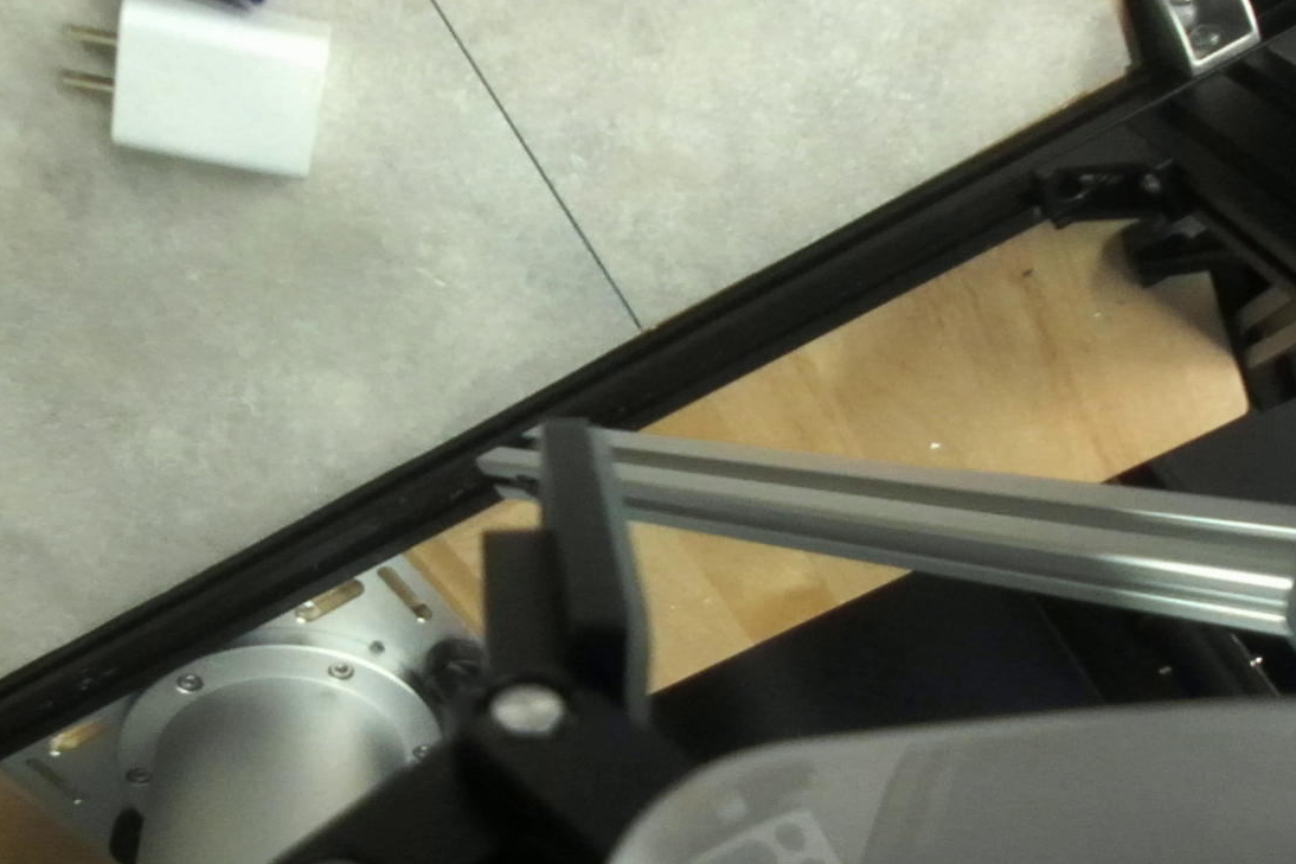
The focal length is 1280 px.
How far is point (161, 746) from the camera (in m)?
0.46
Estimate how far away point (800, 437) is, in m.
0.43
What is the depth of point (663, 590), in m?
0.47
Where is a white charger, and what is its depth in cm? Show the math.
Pixel: (219, 68)
Opposite edges: (178, 156), (206, 5)
Size in pixels = √((206 − 178)² + (156 − 5)²) = 154 px
True size ≈ 3.9 cm
Distance from the camera = focal length × true size ÷ size in pixels = 1280 × 3.9 ÷ 154 = 32.4 cm
